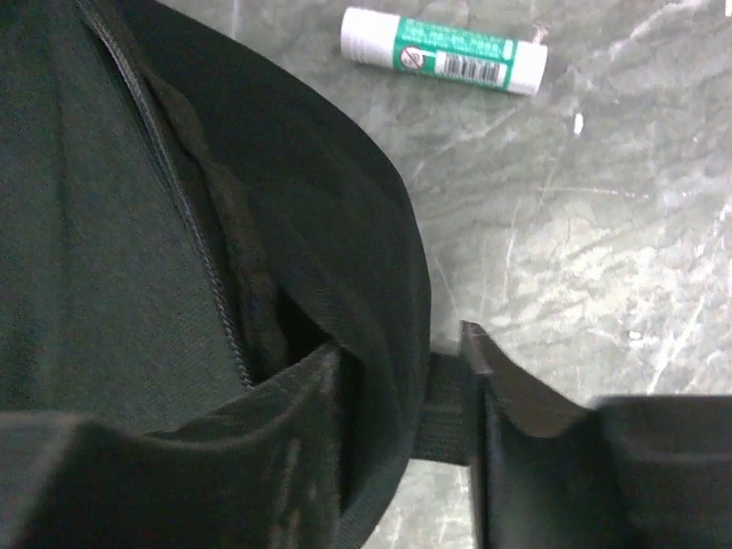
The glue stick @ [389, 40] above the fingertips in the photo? Yes.
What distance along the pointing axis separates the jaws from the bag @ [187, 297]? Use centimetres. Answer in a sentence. Only counting the approach direction, the bag @ [187, 297] is forward of the fingertip plane by 2.8 cm.
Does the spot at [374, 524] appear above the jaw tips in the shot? No.
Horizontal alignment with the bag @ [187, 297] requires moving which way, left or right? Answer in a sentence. Relative to my fingers, the bag @ [187, 297] is on my left.
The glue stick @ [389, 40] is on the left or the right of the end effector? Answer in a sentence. For alignment with the glue stick @ [389, 40], the direction of travel is left.
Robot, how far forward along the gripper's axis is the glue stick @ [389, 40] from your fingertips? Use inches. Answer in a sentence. The forward offset of the glue stick @ [389, 40] from the gripper's fingertips along the gripper's pointing direction is 4.4 in.
